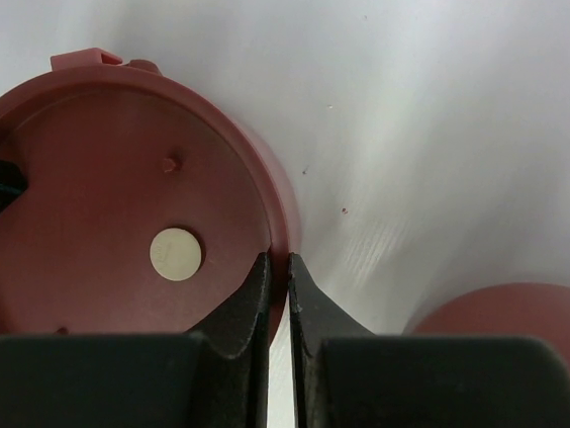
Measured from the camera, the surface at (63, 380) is 0.032 metres away.
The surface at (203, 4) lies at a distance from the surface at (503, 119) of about 0.165 metres.
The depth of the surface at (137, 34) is 0.209 metres.
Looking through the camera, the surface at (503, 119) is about 0.196 metres away.
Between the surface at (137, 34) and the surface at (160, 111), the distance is 0.086 metres.
